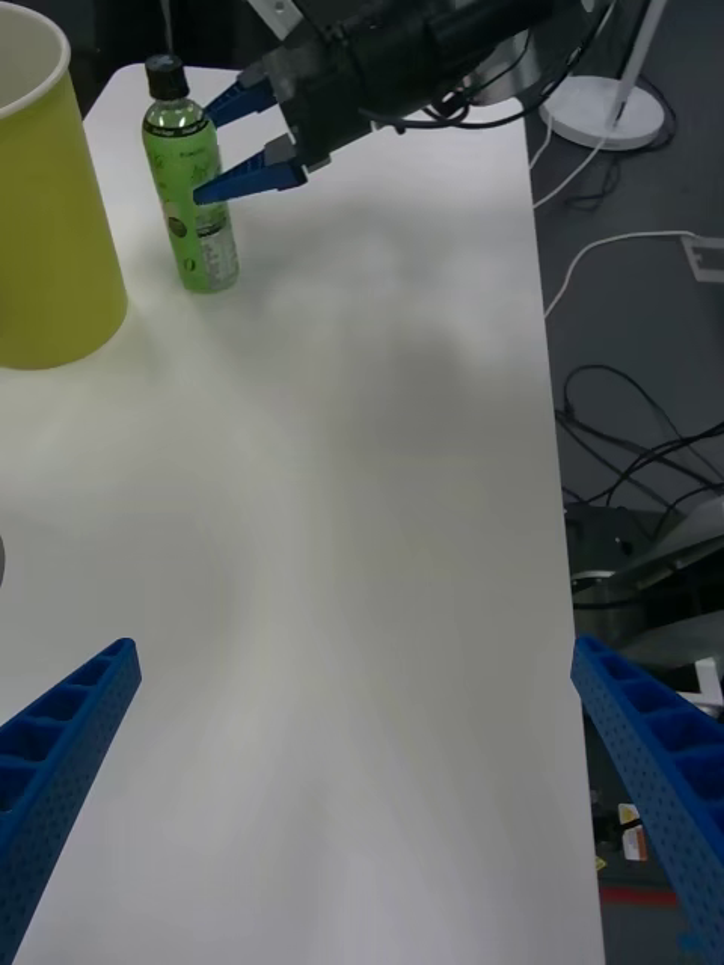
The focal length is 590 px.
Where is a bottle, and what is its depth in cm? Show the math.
Location: (190, 195)
Opposite edges: (159, 55), (218, 290)
Apparent size = sqrt((218 - 159)^2 + (290 - 55)^2) = 242 px
True size ≈ 20.0 cm
Depth = focal length * true size / apparent size = 590 * 20.0 / 242 = 48.8 cm
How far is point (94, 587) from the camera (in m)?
0.44
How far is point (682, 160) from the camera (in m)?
2.13
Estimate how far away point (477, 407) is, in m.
0.52
